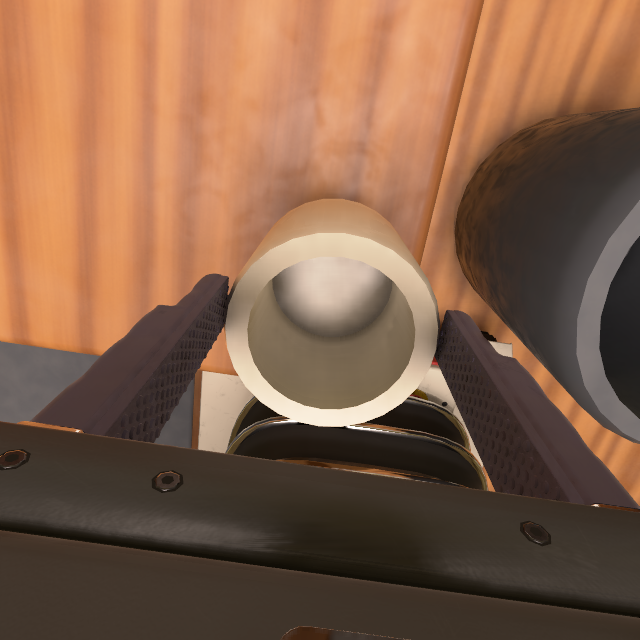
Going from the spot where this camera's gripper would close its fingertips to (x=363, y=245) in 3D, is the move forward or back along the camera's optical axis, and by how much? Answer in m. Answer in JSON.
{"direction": "back", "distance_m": 0.022}

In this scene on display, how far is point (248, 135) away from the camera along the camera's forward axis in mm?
311

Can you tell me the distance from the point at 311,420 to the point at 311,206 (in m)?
0.117

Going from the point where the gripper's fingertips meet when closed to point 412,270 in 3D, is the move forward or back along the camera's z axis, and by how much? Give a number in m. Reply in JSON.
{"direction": "back", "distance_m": 0.019}

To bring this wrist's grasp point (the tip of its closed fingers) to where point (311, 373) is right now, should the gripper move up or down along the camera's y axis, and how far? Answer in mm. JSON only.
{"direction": "down", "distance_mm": 31}

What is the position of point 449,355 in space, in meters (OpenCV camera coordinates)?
(0.055, 0.015, 0.190)

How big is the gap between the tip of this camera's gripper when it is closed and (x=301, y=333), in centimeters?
8.2

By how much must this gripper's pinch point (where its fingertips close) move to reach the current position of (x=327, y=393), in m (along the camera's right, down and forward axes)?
(-0.003, 0.039, 0.022)

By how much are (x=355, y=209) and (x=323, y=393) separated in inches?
3.92

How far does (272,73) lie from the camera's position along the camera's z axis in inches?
11.65

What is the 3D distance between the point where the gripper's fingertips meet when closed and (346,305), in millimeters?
80

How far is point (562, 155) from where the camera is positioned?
0.500 m

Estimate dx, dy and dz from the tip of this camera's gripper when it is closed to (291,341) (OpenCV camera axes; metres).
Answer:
(-0.024, 0.015, 0.060)

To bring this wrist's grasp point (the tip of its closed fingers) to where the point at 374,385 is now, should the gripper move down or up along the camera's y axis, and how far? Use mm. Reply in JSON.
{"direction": "down", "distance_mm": 34}

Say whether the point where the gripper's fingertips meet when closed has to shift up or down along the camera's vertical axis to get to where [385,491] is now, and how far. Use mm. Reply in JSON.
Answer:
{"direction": "down", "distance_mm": 30}

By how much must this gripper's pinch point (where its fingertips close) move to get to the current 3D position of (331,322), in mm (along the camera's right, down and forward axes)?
(1, 3, 83)

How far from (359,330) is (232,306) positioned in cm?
11.6

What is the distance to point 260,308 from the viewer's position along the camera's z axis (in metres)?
0.238

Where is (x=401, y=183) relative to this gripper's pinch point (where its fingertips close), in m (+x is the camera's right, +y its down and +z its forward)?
(0.052, -0.096, 0.111)

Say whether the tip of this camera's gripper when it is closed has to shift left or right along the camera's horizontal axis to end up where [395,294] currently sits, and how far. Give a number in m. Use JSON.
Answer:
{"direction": "right", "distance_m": 0.038}
